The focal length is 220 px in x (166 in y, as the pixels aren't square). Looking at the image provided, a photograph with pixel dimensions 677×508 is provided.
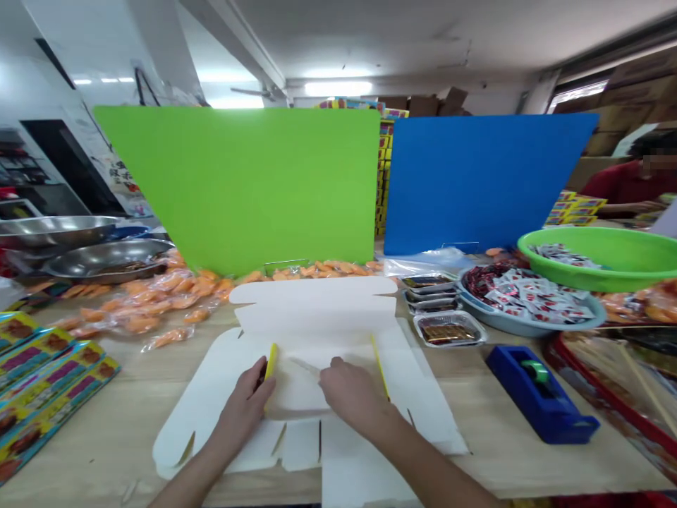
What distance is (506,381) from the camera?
1.248 ft

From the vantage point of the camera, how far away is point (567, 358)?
1.267 ft

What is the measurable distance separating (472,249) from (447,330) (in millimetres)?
612

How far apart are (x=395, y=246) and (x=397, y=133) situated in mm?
494

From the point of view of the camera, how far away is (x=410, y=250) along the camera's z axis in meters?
0.90

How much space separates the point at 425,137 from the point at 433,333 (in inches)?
27.45

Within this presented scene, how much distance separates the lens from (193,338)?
53.0 centimetres

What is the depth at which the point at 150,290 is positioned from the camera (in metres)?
0.62

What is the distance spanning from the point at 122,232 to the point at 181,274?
0.70 metres

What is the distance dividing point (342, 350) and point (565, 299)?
0.53 m

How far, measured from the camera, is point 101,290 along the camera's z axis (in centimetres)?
76.4

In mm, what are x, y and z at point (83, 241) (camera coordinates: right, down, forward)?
(-1022, -65, 914)

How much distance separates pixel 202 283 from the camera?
68.1 centimetres

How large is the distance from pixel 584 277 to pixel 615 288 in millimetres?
80

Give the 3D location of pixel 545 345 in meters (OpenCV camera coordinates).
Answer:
(0.444, 0.259, 0.458)

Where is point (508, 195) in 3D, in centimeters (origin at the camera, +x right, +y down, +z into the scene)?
(60.5, -27.7, 76.6)

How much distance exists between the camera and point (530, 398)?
1.098ft

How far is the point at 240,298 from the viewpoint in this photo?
1.196ft
